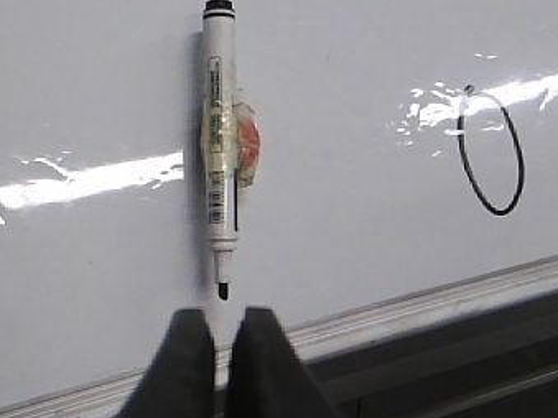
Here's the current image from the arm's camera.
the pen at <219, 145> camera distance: 35.9 centimeters
